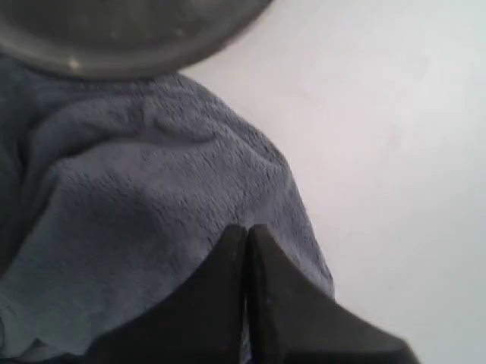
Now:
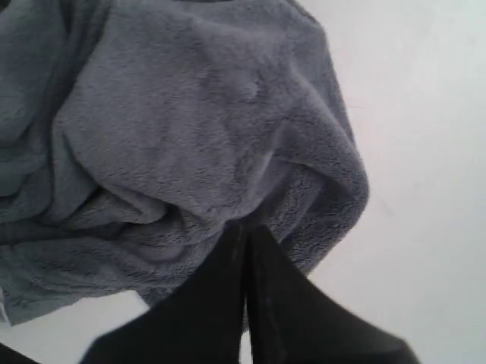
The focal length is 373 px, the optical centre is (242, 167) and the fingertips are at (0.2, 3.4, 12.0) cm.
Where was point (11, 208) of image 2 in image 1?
out of view
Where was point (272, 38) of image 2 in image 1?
[229, 197]
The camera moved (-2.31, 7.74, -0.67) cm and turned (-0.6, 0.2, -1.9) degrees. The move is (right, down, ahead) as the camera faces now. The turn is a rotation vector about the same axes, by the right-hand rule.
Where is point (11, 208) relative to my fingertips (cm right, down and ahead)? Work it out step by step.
Match in image 1: out of view, so can't triangulate
Depth ≈ 22.2 cm
Right of the camera ≈ -13.5 cm
Down from the camera ≈ 2.4 cm
Offset = (right, down, depth) - fingertips = (-13.5, 2.4, 22.2) - (0.2, 3.4, 12.0) = (-13.7, -1.0, 10.2) cm
Between the fingers? no
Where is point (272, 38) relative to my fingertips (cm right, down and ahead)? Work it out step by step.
Match in image 1: (229, 197)
Lens distortion: small
Corrected for the turn = (229, 197) rotated by (0.6, -0.2, 1.9) degrees = (227, 193)
Disparity in y = 193 - 38 = 155 px
Pixels from centre = 193 - 167 = 26 px
Depth = (focal length × move down - pixels from centre × move ahead) / disparity = (373 × 7.74 - 26 × (-0.67)) / 155 = (2887.02 - (-17.42)) / 155 = 2904.44 / 155 = 18.7 cm
Right of the camera = (x - centre x) × depth / focal length = (272 - 242) × 18.7 / 373 = 1.5 cm
Down from the camera = (y - centre y) × depth / focal length = (38 - 167) × 18.7 / 373 = -6.5 cm
Offset = (right, down, depth) - fingertips = (1.5, -6.5, 18.7) - (0.2, 3.4, 12.0) = (1.3, -9.9, 6.7) cm
Between the fingers? no
